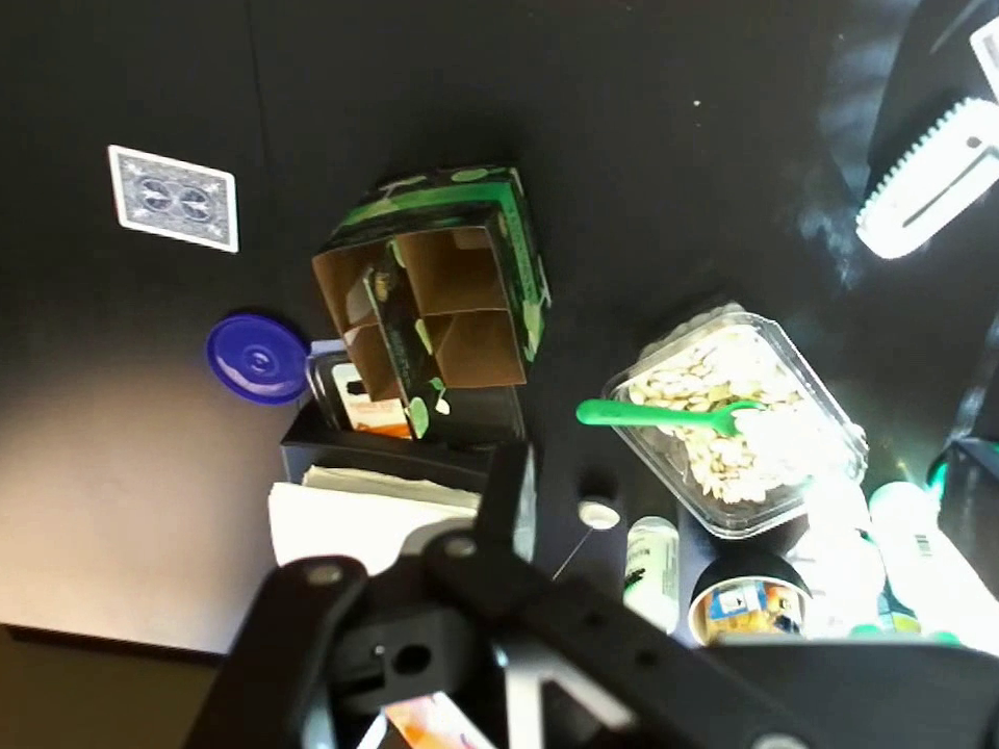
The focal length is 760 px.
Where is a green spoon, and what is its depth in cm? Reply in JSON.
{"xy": [724, 418], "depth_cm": 58.0}
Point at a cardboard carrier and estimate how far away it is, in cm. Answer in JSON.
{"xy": [449, 281], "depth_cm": 48.1}
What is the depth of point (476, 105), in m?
0.510
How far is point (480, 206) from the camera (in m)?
0.464
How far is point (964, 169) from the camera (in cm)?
44.2
